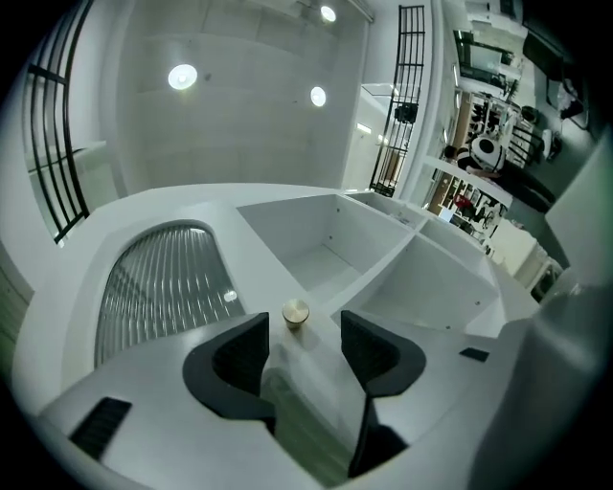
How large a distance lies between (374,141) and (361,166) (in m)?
1.29

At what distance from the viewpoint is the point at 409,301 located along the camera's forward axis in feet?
1.44

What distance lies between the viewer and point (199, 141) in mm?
2911

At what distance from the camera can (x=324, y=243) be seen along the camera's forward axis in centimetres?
69.6

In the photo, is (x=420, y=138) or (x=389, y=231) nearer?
(x=389, y=231)

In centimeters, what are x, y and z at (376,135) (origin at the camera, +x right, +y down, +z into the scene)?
(314.8, -479.5, 513.9)

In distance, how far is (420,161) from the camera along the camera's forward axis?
2.95 metres

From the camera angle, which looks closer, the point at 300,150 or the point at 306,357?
the point at 306,357

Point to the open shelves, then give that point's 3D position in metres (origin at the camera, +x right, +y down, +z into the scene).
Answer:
[322, 244], at (0.081, 0.004, 0.696)

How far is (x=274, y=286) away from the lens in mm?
159

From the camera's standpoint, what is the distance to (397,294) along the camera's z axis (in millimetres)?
472

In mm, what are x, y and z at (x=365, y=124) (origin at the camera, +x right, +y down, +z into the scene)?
(2419, -4818, 4642)

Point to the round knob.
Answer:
(294, 314)

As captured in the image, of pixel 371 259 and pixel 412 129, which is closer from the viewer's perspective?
pixel 371 259

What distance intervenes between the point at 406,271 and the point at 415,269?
3.0cm

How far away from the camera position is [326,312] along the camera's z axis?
0.13 meters

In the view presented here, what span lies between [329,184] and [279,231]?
5.97 metres

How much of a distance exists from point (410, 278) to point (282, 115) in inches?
214.04

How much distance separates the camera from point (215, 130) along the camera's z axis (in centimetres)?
299.6

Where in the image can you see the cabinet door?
[163,288]
